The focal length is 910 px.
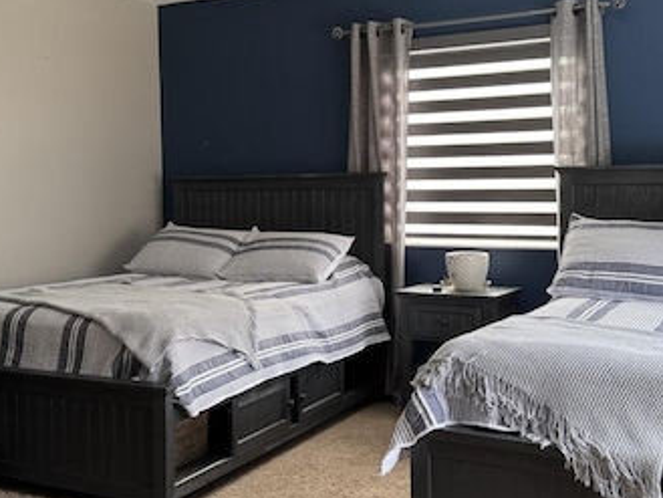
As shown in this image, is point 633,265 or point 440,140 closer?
point 633,265

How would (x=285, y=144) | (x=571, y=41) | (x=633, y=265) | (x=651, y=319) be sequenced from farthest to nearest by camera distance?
(x=285, y=144) > (x=571, y=41) > (x=633, y=265) > (x=651, y=319)

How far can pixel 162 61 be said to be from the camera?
19.4ft

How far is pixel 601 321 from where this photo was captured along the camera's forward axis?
3.20 m

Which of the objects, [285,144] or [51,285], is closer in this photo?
[51,285]

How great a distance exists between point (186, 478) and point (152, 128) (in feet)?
9.60

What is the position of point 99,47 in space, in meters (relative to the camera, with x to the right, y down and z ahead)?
(-1.39, -1.21, 5.40)

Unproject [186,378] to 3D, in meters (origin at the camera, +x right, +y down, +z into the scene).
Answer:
(-0.55, 0.48, 3.44)

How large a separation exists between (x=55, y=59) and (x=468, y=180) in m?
2.41

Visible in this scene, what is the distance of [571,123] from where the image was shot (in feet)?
15.2

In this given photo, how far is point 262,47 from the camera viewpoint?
560 cm

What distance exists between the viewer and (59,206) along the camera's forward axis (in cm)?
516

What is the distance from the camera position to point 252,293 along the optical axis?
14.2 feet

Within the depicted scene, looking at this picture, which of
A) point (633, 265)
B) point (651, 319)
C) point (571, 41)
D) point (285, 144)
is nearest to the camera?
point (651, 319)

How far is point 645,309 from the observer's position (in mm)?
3455

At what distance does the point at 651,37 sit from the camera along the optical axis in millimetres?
4513

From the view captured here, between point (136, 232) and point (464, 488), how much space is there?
3494 millimetres

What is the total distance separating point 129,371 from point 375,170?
2.20 meters

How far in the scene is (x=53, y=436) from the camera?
3.67 metres

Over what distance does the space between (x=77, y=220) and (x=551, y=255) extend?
269 cm

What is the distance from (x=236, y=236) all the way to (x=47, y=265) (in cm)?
107

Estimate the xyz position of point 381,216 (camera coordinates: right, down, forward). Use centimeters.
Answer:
(28, -18, 515)

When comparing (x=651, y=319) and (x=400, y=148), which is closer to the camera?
(x=651, y=319)
